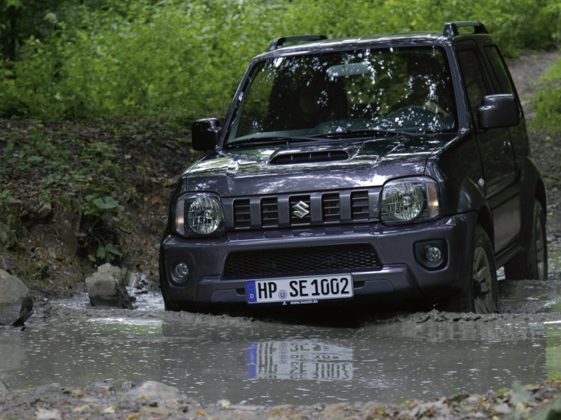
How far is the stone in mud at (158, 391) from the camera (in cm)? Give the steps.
Edges: (130, 389), (182, 398)
Actual size ≈ 22.9 cm
Apparent size = sqrt((182 - 130)^2 + (398 - 389)^2) = 53 px
Focal length ≈ 2180 px
Distance = focal length * actual size / apparent size = 2180 * 22.9 / 53 = 941.9 cm
